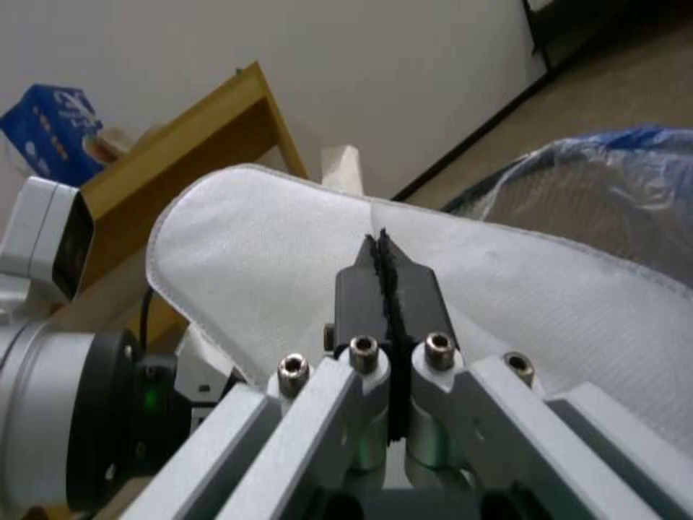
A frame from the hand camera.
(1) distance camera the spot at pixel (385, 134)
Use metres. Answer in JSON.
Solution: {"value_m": 1.972}
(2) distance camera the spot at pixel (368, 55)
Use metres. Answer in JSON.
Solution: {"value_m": 1.913}
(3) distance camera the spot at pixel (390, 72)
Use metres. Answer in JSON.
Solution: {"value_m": 1.951}
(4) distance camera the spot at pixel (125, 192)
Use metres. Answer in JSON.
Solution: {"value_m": 1.309}
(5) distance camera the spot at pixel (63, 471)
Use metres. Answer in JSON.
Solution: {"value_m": 0.154}
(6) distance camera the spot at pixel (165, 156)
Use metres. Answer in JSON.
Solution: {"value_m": 1.345}
